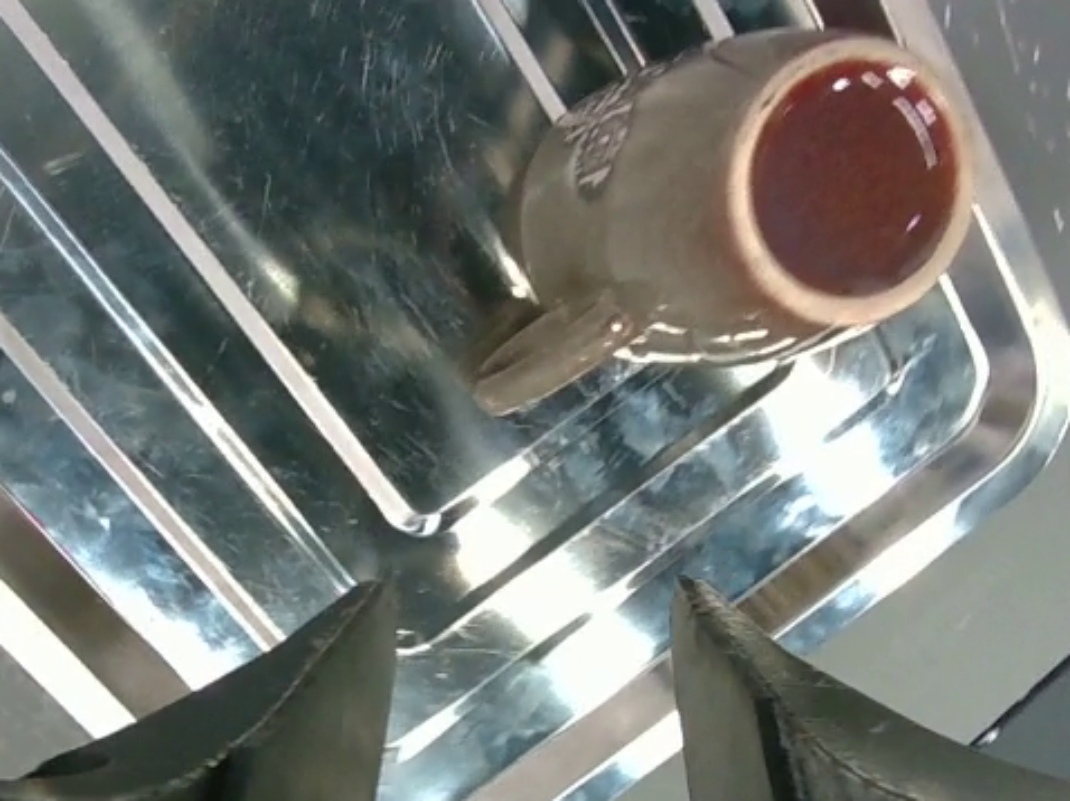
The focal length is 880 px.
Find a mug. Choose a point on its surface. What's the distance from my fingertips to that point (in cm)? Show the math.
Where the fingertips would meet: pixel (529, 604), depth ≈ 14.9 cm
Mug: pixel (764, 193), depth ≈ 12.7 cm
Forward = object depth − fingertip depth = 12.7 − 14.9 = -2.2 cm
Right of the fingertips ≈ 3.4 cm
Down from the fingertips ≈ -6.3 cm
Total distance = √(forward² + right² + down²) = √((-2.2)² + 3.4² + (-6.3)²) = 7.5 cm
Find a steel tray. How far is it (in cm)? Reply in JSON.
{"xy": [157, 267], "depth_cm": 19.1}
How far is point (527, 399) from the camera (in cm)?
17.8
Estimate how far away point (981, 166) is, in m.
0.215
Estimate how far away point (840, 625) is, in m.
0.236
